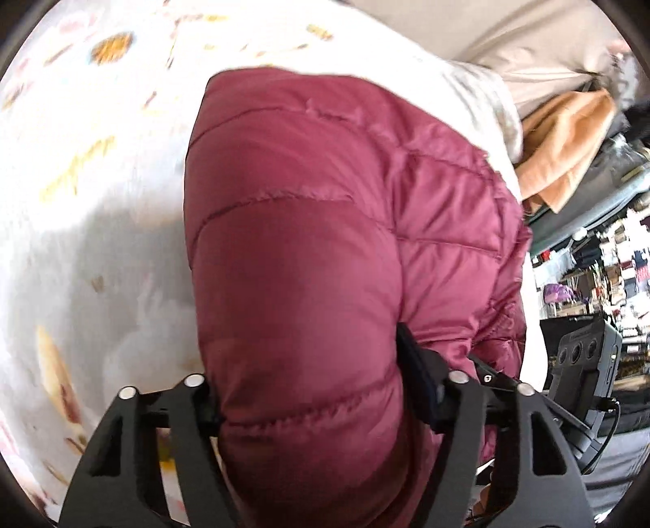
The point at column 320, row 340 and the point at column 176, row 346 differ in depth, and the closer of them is the point at column 320, row 340.
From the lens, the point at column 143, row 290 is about one hundred thirty millimetres away.
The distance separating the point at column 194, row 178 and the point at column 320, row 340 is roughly seventy-six millimetres.
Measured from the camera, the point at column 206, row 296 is seventy-five millimetres away.
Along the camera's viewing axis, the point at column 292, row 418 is fifty-seven millimetres out.
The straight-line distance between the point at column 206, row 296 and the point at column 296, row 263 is thirty-three millimetres.
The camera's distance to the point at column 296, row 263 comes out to sixty-nine millimetres.
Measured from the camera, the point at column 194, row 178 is eighty-four millimetres away.
